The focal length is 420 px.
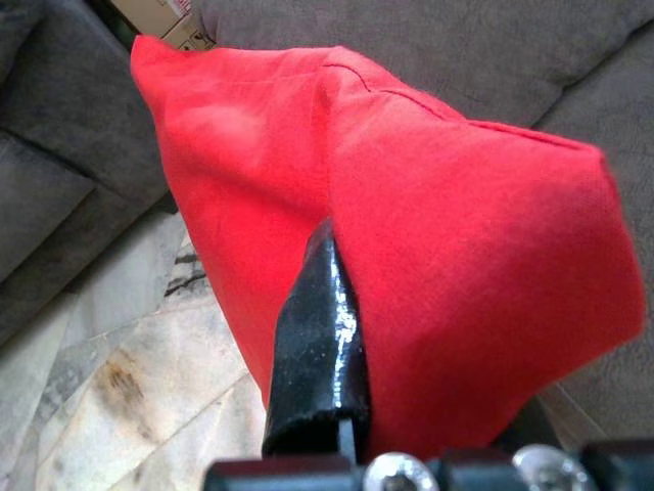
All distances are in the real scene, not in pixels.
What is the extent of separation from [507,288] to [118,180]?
3.047 ft

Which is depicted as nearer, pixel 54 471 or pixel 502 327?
pixel 502 327

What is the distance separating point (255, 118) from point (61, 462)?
106.3 centimetres

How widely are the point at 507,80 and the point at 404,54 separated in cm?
7.1

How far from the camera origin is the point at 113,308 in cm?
100.1

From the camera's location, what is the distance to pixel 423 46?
247mm

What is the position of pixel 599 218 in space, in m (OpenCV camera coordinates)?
(0.044, -0.004, 0.066)

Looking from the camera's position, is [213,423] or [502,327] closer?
[502,327]

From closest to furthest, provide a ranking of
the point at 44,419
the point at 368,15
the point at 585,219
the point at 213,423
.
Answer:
the point at 585,219 < the point at 368,15 < the point at 213,423 < the point at 44,419

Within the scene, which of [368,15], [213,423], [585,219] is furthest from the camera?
[213,423]

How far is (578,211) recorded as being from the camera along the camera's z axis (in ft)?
0.216

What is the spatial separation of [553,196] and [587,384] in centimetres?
23.8

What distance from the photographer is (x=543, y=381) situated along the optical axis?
2.92 inches

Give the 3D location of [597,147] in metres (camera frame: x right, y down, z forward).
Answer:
(0.177, -0.060, 0.267)

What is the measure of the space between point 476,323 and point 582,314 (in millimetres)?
18

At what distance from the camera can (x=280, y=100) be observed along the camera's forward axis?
0.139 meters

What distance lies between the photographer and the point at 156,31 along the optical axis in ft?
2.945

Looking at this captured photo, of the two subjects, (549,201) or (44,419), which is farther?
(44,419)

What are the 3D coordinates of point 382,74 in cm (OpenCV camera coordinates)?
(1.5, -4.3, 10.6)

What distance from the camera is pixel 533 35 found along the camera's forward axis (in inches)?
10.06

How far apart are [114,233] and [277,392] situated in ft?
3.273

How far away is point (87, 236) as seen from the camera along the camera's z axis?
0.912m

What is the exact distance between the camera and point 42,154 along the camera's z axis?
760 mm
